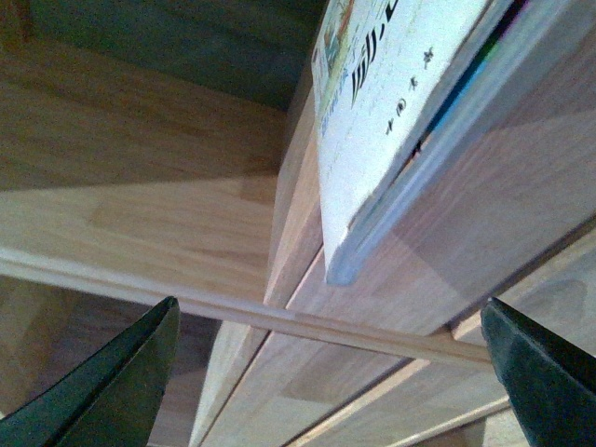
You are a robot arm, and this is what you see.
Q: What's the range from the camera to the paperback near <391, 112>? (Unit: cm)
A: It's about 10.2 centimetres away.
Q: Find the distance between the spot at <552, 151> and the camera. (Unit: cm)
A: Approximately 17.6 centimetres.
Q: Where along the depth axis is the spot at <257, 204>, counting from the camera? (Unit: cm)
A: Roughly 38.2 centimetres from the viewpoint.
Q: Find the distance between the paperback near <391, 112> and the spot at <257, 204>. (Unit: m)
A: About 0.289 metres.
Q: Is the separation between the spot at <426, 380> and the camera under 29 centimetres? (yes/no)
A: no
